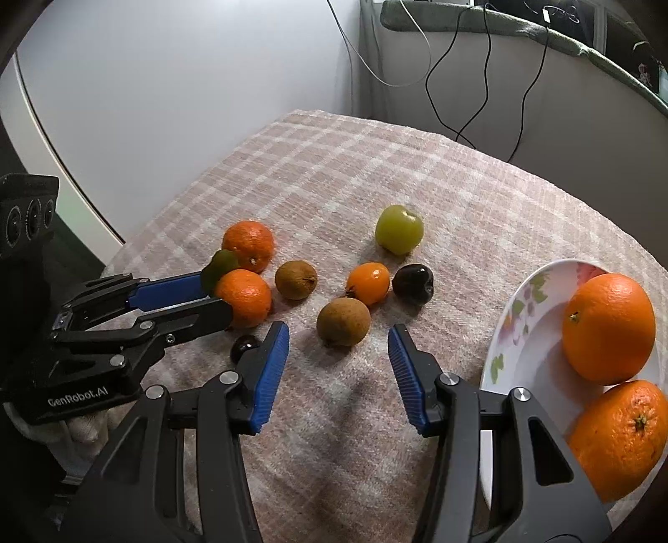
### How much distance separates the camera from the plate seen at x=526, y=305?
Close to 11.3 centimetres.

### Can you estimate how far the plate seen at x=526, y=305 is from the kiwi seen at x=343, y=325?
roughly 10.4 centimetres

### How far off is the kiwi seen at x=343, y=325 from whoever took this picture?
The camera is 13.1 centimetres from the kiwi seen at x=343, y=325.

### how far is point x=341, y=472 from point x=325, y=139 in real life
Somewhere around 32.3 centimetres.

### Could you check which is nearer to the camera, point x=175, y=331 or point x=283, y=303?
Point x=175, y=331 is closer.

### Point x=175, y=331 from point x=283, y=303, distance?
I'd say 7.8 centimetres.

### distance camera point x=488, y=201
20.0 centimetres, roughly.

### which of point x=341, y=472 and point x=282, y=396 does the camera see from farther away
It would be point x=282, y=396.

